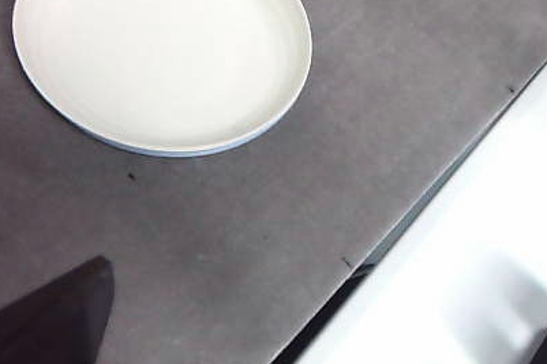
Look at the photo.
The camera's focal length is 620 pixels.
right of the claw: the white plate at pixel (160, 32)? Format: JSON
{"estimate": false}
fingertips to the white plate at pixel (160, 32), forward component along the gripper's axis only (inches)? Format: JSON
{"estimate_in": 13.8}
